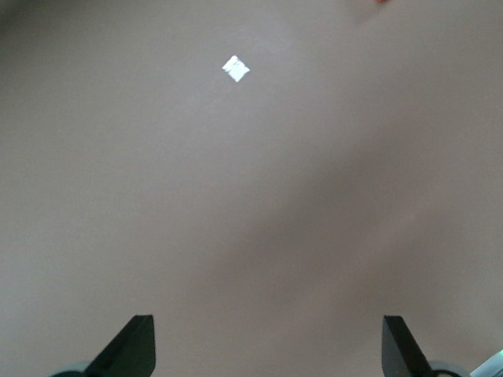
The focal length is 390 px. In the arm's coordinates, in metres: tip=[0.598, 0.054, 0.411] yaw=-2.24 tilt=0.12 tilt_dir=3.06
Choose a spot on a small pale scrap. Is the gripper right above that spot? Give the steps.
Small pale scrap: at (236, 68)
Going straight down, the gripper lands at: (268, 168)
Gap right in the picture ≈ -0.041 m
Gap up in the picture ≈ 0.146 m
Picture right, in the arm's axes = (cos(yaw), sin(yaw)) = (cos(-2.24), sin(-2.24)) = (-0.620, -0.784)
Picture up, in the arm's axes = (-sin(yaw), cos(yaw)) = (0.784, -0.620)
Move = gap right · picture right + gap up · picture up = -0.041 · (-0.620, -0.784) + 0.146 · (0.784, -0.620) = (0.140, -0.058) m
Target = tip + move = (0.598, 0.054) + (0.140, -0.058) = (0.738, -0.004) m
Length of the move = √(0.140² + (-0.058)²) = 0.152 m
Lined up (within 0.02 m)? 0.152 ≥ 0.02, so no
